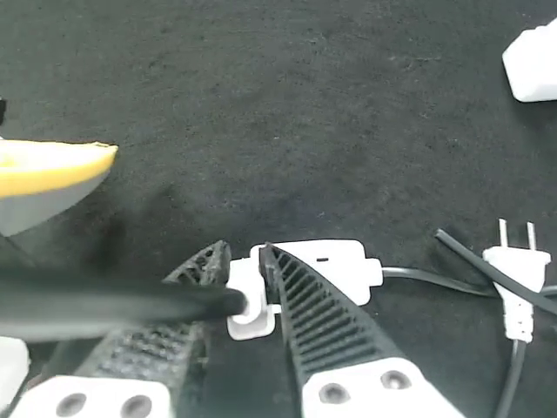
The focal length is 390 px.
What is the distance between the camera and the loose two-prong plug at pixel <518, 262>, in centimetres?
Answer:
17.6 centimetres
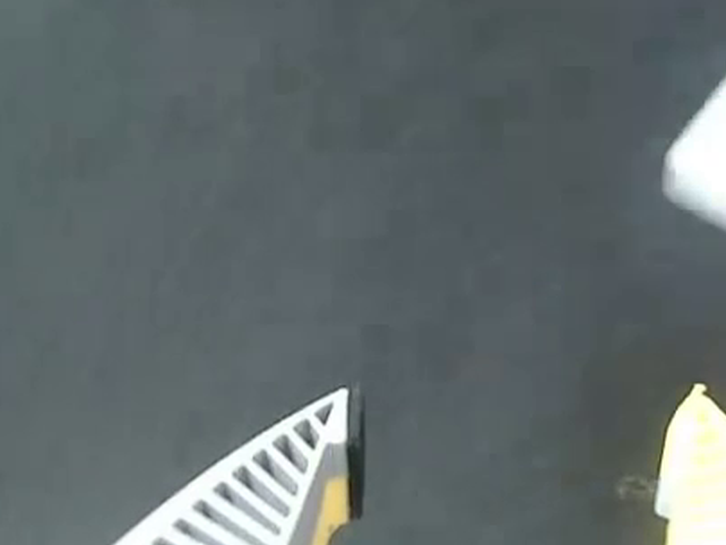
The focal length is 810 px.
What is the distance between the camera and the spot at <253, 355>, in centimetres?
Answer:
23.0 centimetres
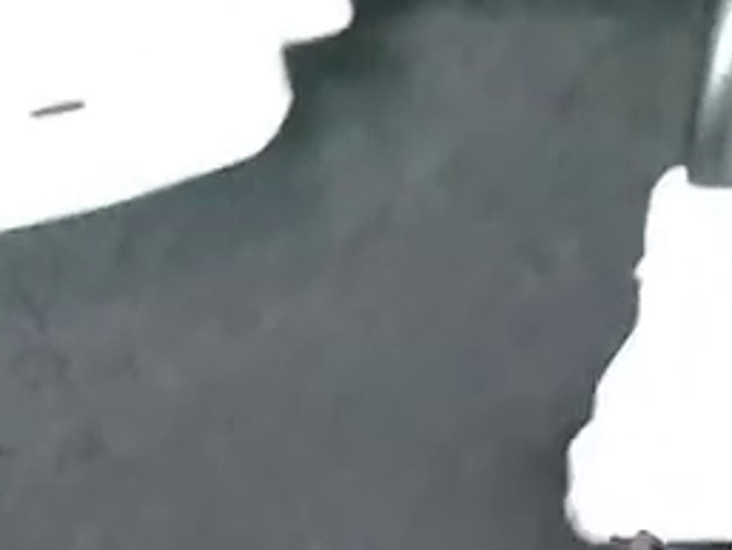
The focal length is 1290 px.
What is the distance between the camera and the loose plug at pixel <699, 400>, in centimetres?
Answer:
13.6 centimetres
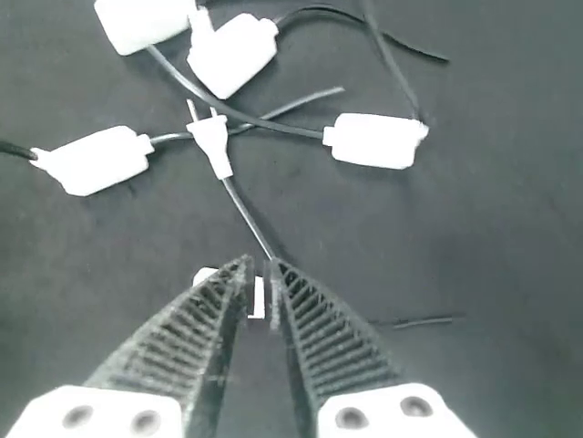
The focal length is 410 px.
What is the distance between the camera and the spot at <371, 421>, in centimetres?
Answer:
7.3 centimetres
